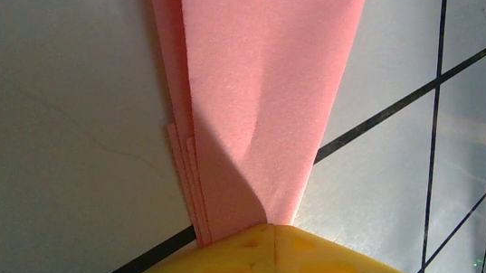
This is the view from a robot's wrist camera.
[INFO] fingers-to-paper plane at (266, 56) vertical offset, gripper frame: up: 5 cm
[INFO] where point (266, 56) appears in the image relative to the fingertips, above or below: above
